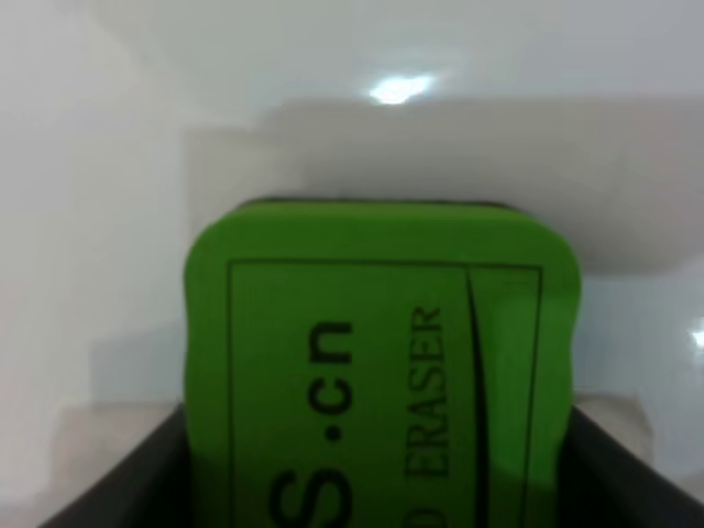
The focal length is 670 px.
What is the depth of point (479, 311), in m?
0.095
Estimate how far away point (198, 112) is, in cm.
11.7
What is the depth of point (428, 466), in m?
0.098
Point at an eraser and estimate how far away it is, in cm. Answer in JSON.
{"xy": [380, 364], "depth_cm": 9.6}
